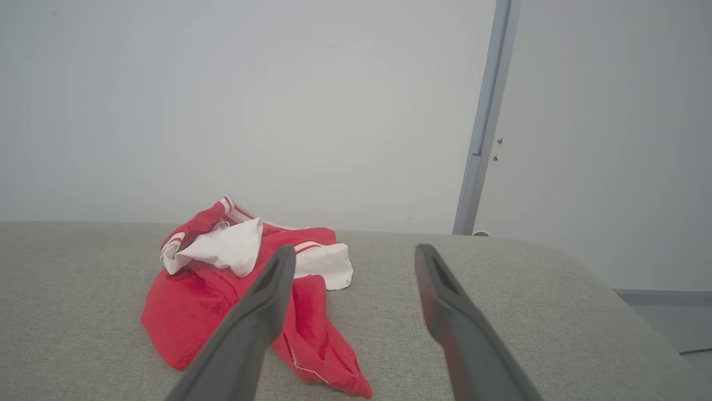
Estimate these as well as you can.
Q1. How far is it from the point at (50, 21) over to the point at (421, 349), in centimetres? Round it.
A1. 81 centimetres

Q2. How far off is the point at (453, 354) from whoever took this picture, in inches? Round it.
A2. The camera is 3 inches from the point at (453, 354).

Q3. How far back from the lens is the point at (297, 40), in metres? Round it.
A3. I'd estimate 0.53 metres.

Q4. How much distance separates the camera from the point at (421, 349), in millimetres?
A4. It's about 276 millimetres away.

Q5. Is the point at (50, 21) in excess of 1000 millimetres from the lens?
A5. No

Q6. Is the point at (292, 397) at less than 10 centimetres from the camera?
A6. No

